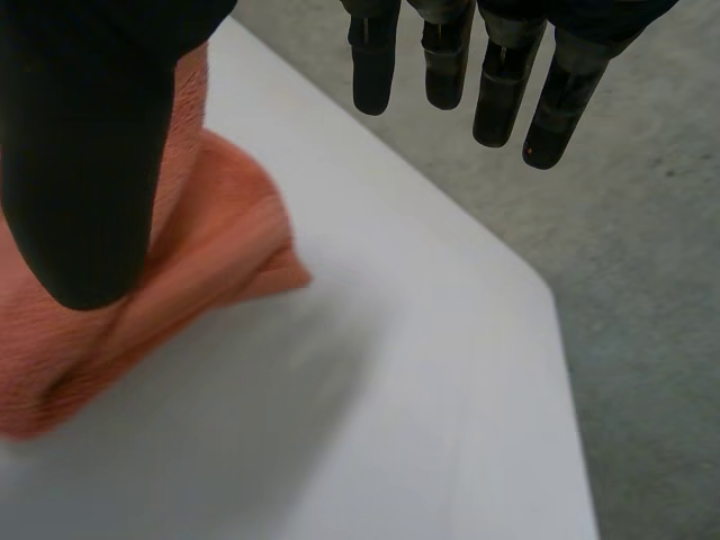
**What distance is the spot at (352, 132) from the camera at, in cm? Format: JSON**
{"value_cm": 61}

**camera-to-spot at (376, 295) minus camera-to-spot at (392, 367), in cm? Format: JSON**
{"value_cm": 5}

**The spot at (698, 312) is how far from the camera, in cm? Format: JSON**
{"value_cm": 62}

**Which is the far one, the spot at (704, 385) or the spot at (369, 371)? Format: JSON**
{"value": "spot at (704, 385)"}

